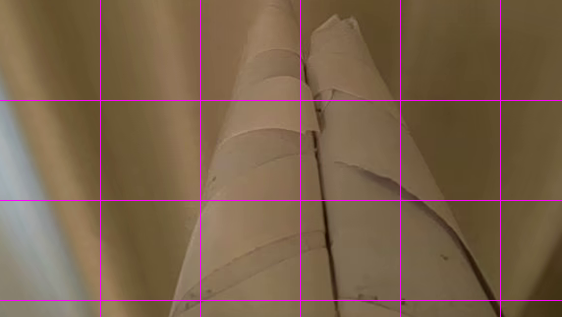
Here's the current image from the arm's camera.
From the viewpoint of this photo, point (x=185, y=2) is 593 mm away.
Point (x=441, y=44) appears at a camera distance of 618 mm.
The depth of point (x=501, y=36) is 610 mm.
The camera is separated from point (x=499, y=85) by 649 mm.
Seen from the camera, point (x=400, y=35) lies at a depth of 612 mm.
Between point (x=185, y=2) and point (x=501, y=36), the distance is 304 mm.
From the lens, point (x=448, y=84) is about 651 mm away.
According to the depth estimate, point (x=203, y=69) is 646 mm from the camera.
